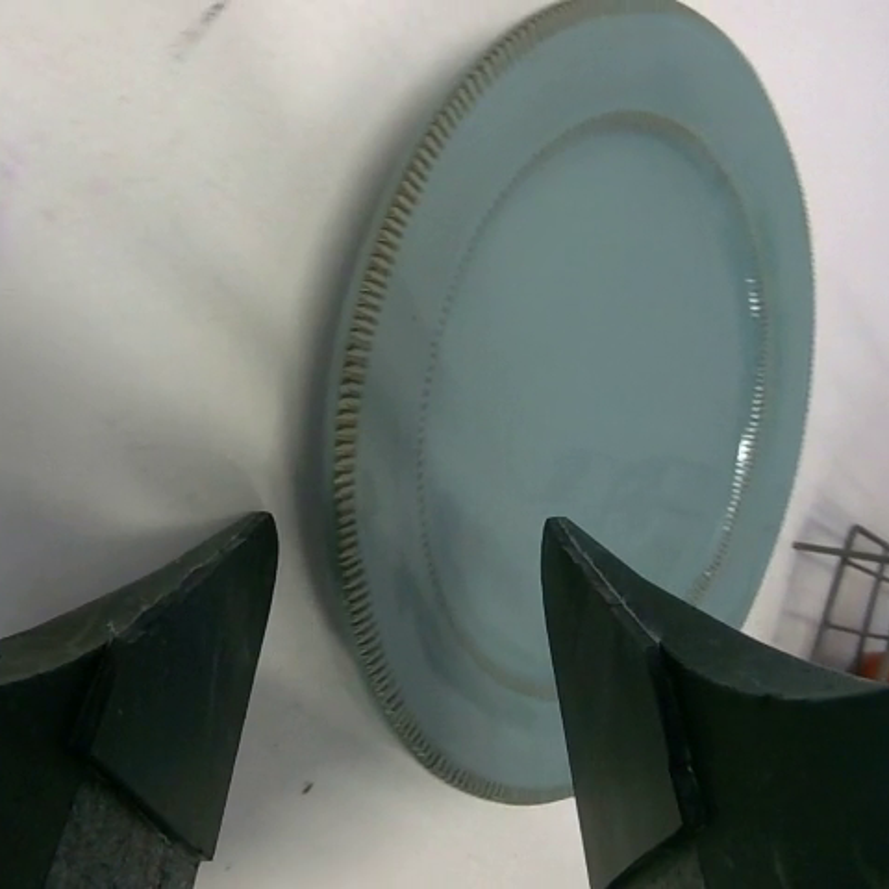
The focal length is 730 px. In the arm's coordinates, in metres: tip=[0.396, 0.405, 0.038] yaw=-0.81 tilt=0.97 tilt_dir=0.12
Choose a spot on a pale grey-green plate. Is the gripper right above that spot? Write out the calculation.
Pale grey-green plate: pixel (578, 319)
Going straight down, the gripper lands at: (393, 528)
Error right in the picture ~ 0.064 m
Error up in the picture ~ 0.044 m
Picture right, in the arm's axes = (cos(yaw), sin(yaw)) = (cos(-0.81), sin(-0.81)) = (0.689, -0.724)
Picture up, in the arm's axes = (-sin(yaw), cos(yaw)) = (0.724, 0.689)
Move = error right * picture right + error up * picture up = 0.064 * (0.689, -0.724) + 0.044 * (0.724, 0.689) = (0.076, -0.016) m
Target = tip + move = (0.396, 0.405) + (0.076, -0.016) = (0.472, 0.389) m
Distance to move = sqrt(0.076**2 + (-0.016)**2) = 0.078 m
Lined up (within 0.02 m)? 0.078 >= 0.02, so no
